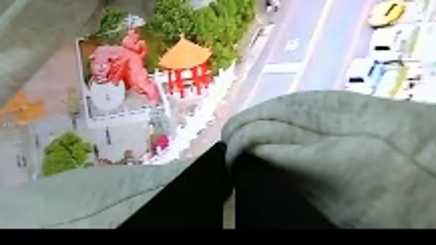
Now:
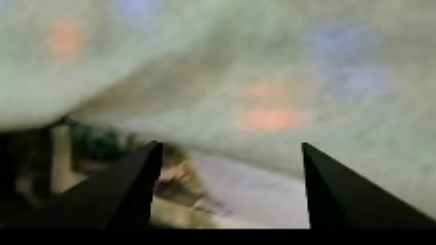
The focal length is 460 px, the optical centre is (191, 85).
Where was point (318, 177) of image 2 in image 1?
on the gripper
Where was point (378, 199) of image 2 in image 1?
on the gripper
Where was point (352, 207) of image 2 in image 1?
on the gripper
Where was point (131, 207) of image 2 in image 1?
on the gripper
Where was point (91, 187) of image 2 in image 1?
on the gripper
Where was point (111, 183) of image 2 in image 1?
on the gripper
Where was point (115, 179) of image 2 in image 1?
on the gripper
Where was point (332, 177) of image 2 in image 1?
on the gripper
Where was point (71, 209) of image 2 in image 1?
on the gripper
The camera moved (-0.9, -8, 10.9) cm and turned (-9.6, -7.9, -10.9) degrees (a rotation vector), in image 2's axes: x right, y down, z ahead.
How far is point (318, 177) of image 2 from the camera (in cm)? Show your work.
In image 1: it moves with the camera, so can't triangulate
Estimated depth ≈ 14.2 cm
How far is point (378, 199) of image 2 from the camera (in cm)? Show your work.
In image 1: it moves with the camera, so can't triangulate
Estimated depth ≈ 11.8 cm
